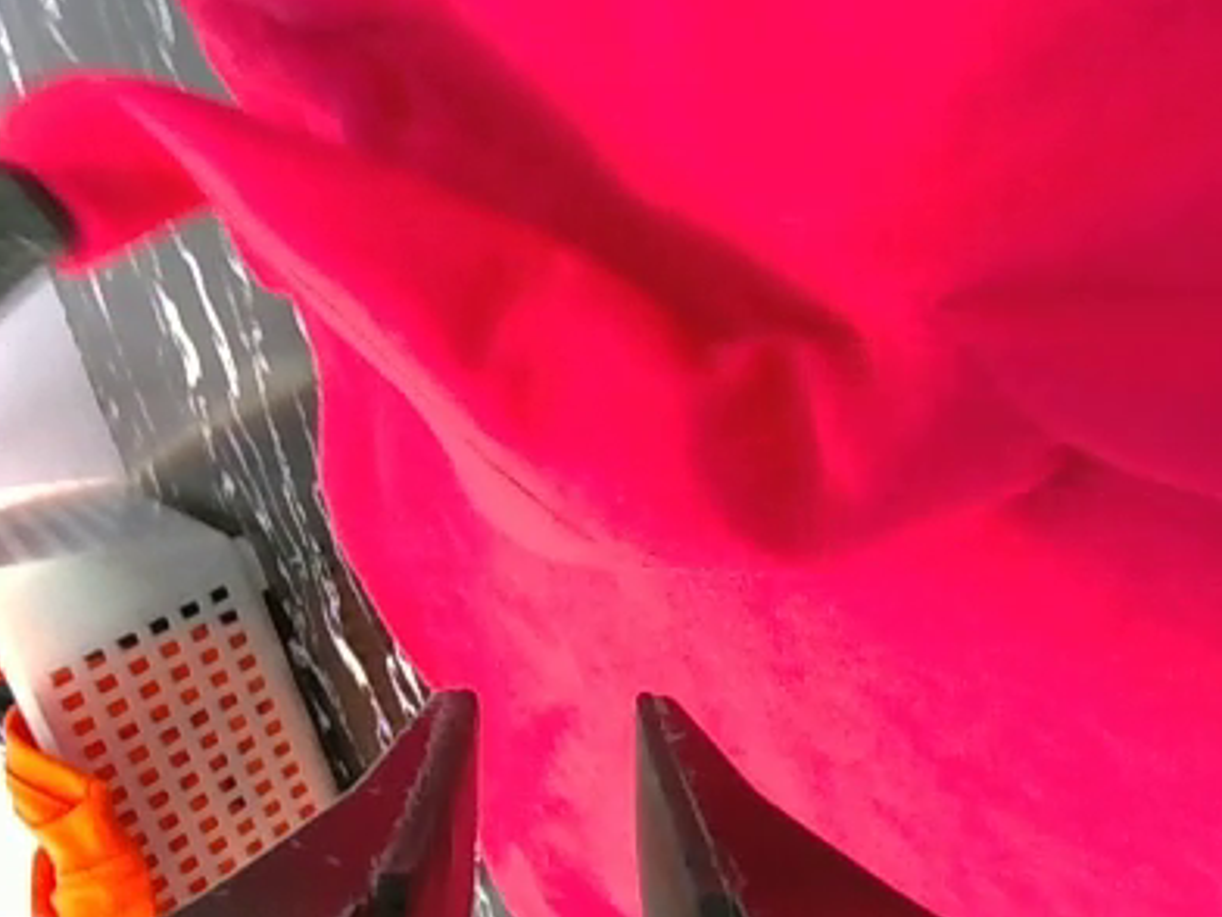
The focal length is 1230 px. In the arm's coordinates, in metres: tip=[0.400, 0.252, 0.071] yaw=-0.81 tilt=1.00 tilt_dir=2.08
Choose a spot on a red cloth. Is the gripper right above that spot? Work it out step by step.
Red cloth: at (918, 276)
Going straight down, the gripper lands at: (879, 556)
Gap right in the image ≈ 0.004 m
Gap up in the image ≈ 0.046 m
Image right, in the arm's axes = (cos(yaw), sin(yaw)) = (cos(-0.81), sin(-0.81)) = (0.689, -0.724)
Image up, in the arm's axes = (-sin(yaw), cos(yaw)) = (0.724, 0.689)
Move = gap right × image right + gap up × image up = 0.004 × (0.689, -0.724) + 0.046 × (0.724, 0.689) = (0.036, 0.029) m
Target = tip + move = (0.400, 0.252) + (0.036, 0.029) = (0.436, 0.281) m
Length of the move = √(0.036² + 0.029²) = 0.046 m
Lined up (within 0.02 m)? 0.046 ≥ 0.02, so no
